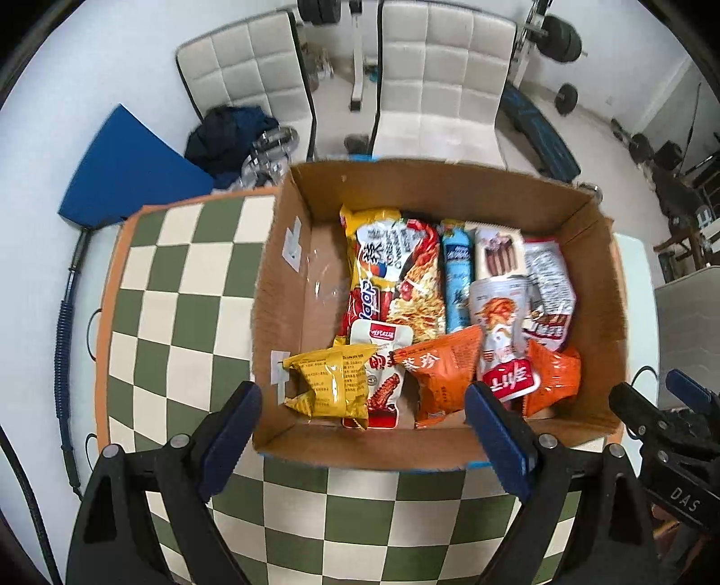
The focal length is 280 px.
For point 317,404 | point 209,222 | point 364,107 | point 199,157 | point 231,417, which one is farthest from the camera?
point 364,107

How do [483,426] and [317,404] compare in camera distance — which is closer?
[483,426]

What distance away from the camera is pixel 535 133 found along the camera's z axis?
106.2 centimetres

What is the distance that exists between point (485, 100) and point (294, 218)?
84.1cm

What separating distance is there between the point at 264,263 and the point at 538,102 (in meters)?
2.347

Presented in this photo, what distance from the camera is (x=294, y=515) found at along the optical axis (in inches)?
10.28

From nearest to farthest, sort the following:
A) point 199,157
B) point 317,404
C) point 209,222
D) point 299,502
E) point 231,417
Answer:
point 231,417 → point 317,404 → point 299,502 → point 209,222 → point 199,157

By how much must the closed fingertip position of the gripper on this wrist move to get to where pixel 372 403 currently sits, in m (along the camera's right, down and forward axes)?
(0.011, 0.063, 0.132)

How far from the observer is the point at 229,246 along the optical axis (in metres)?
0.337

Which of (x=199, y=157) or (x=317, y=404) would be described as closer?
(x=317, y=404)

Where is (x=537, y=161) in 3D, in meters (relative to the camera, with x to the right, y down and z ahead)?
(1.013, -0.833, 1.197)

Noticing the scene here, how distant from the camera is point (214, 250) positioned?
1.107 feet

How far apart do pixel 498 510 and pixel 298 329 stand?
13.53 inches

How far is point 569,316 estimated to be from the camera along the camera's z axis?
252 millimetres

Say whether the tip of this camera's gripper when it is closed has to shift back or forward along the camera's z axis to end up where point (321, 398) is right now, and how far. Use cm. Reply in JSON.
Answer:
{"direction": "forward", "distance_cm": 8.3}

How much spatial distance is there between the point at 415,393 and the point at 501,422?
20.7cm

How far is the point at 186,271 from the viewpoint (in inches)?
13.16

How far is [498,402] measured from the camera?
0.301 feet

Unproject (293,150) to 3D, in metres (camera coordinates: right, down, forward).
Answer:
(-0.212, -0.479, 0.736)

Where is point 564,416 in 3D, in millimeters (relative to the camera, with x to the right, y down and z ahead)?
(245, 134, 248)

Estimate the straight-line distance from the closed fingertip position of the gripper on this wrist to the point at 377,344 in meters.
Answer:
0.123

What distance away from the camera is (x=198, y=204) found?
14.10 inches

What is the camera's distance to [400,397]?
0.282 m

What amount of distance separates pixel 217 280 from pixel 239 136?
632mm

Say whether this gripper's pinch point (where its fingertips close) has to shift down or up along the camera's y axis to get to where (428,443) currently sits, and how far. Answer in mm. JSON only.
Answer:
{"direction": "down", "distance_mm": 90}

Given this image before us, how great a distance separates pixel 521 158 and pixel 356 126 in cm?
95.0

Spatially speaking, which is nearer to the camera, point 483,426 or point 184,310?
point 483,426
